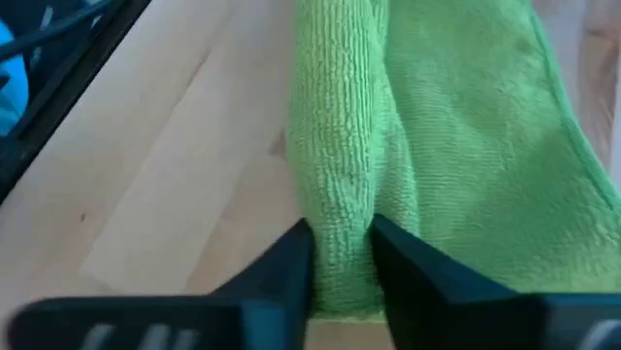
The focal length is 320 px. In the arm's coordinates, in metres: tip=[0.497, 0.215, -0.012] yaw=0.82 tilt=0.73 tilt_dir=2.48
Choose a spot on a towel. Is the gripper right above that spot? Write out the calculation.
Towel: at (339, 210)
Where the gripper would land: (345, 230)
Error right in the image ≈ -0.001 m
Error up in the image ≈ 0.003 m
Image right, in the arm's axes = (cos(yaw), sin(yaw)) = (cos(0.82), sin(0.82)) = (0.682, 0.731)
Image up, in the arm's axes = (-sin(yaw), cos(yaw)) = (-0.731, 0.682)
Move = error right × image right + error up × image up = -0.001 × (0.682, 0.731) + 0.003 × (-0.731, 0.682) = (-0.003, 0.001) m
Goal = tip + move = (0.497, 0.215) + (-0.003, 0.001) = (0.494, 0.216) m
Length of the move = √((-0.003)² + 0.001²) = 0.003 m
Lined up (within 0.02 m)? 0.003 < 0.02, so yes
